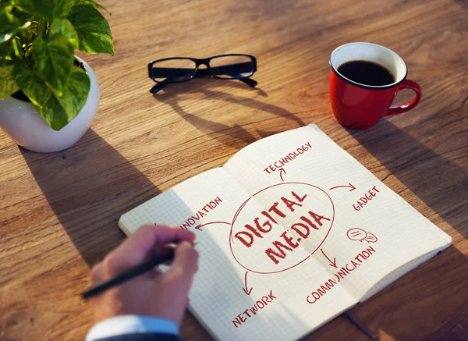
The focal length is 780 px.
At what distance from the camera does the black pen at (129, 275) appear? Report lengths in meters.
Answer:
0.654 meters
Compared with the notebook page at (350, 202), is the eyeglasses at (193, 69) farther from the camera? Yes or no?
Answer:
yes
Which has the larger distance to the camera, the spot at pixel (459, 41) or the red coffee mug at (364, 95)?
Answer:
the spot at pixel (459, 41)
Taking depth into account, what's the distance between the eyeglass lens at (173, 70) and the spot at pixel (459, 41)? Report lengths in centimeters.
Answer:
38.8 centimeters
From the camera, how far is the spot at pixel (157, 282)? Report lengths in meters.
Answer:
0.666 meters
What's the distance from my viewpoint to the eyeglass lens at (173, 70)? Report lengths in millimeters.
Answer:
942 millimeters
